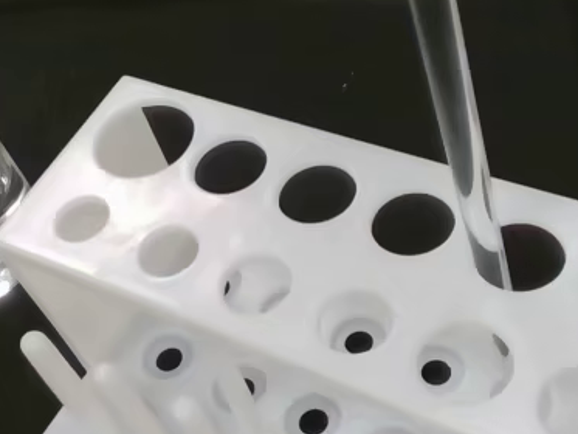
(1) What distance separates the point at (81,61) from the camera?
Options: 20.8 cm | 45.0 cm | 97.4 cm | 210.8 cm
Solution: 45.0 cm
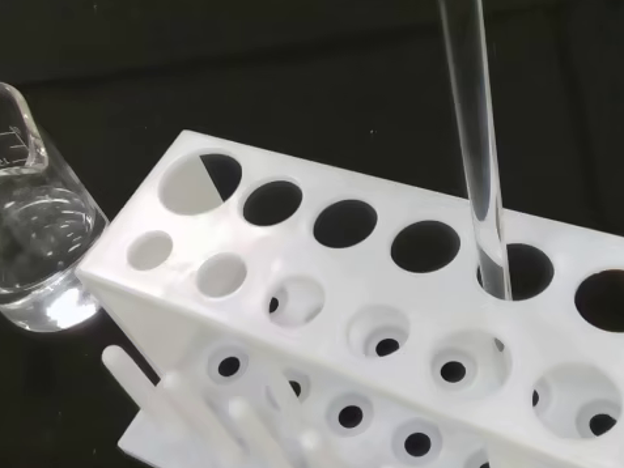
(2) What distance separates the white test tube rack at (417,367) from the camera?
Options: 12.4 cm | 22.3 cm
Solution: 22.3 cm
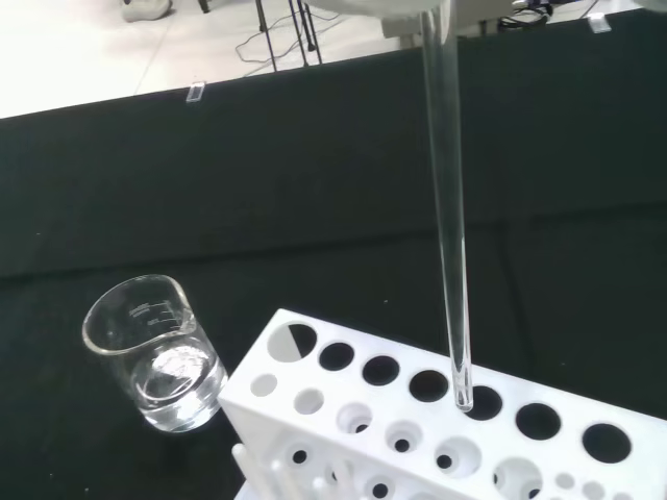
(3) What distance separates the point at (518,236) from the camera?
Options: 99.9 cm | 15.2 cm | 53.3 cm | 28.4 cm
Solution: 53.3 cm
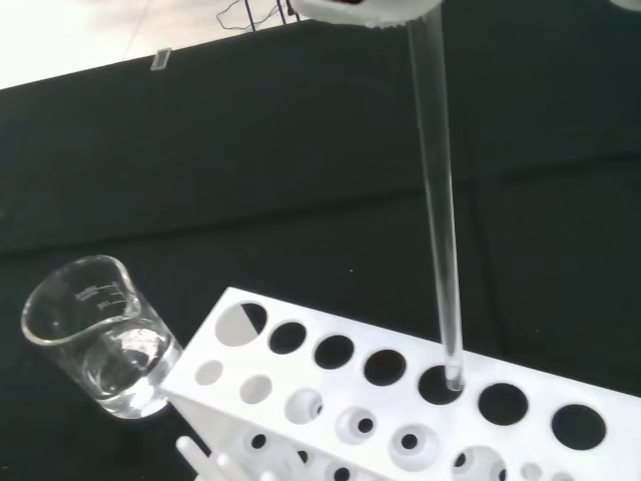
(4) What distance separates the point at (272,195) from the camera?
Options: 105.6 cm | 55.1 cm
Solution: 55.1 cm
